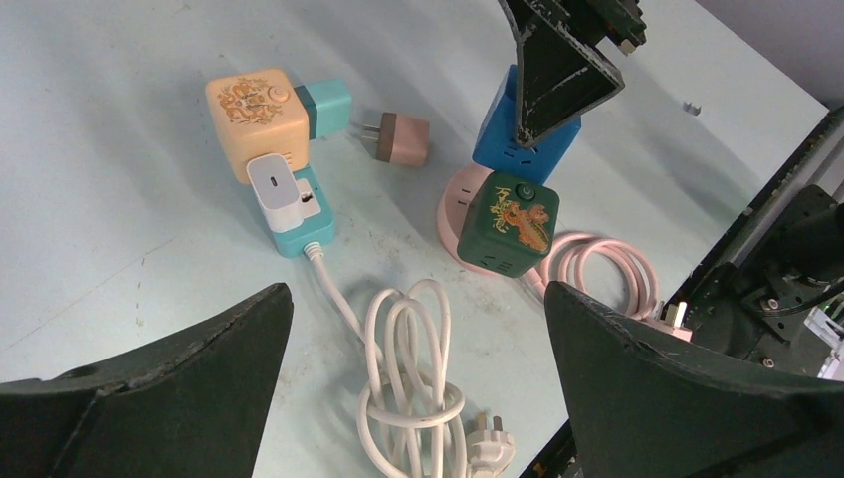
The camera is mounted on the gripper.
If the robot finishes with the white plug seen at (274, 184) and moves on to the blue cube socket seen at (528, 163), is its sideways motion in the image to the left or right?
(A) left
(B) right
-> (B) right
Viewed from the camera, which direction does the white plug move if it trades places with the blue cube socket: left or right?
(A) left
(B) right
-> (B) right
